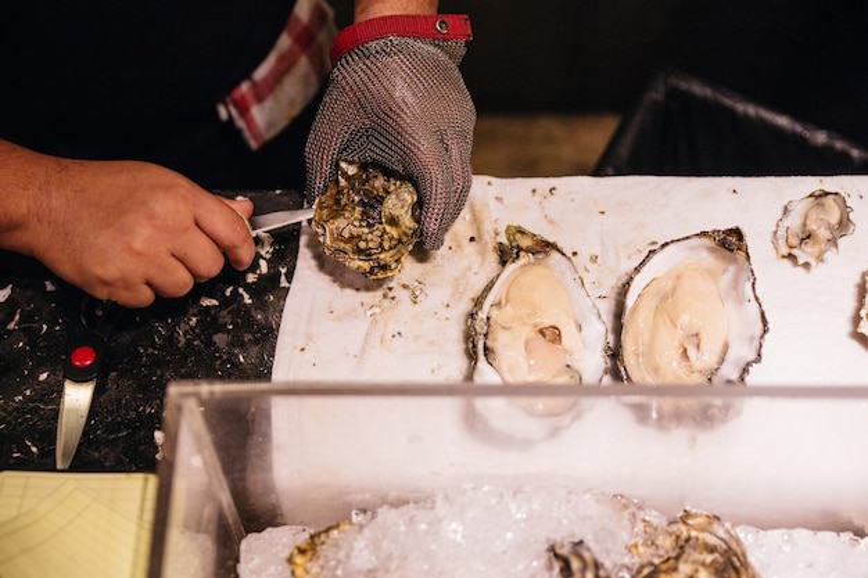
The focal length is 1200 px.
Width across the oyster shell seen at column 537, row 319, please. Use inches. about 3.3 in
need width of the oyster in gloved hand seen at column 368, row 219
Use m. about 0.070 m
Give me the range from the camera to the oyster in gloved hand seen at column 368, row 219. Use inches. about 31.3 in
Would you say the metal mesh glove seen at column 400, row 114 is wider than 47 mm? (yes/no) yes
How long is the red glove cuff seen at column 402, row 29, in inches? about 3.7 in
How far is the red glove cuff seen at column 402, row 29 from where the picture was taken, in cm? about 82.1 cm
